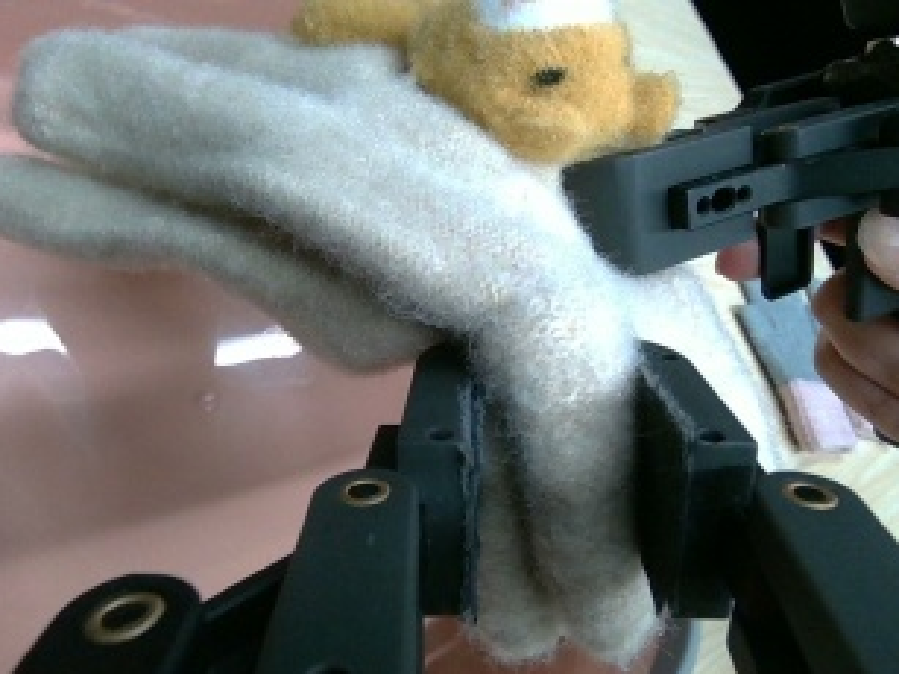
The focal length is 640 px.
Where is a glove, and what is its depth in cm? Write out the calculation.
Pixel: (256, 162)
Opposite edges: (64, 32), (628, 491)
Span in pixels = √((628 − 64)² + (491 − 32)²) = 727 px
Actual span ≈ 10.3 cm
Distance = focal length × actual span ÷ span in pixels = 640 × 10.3 ÷ 727 = 9.1 cm
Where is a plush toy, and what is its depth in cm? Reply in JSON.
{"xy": [525, 60], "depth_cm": 11.8}
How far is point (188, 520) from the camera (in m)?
0.201
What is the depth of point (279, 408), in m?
0.232
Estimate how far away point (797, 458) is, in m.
0.449
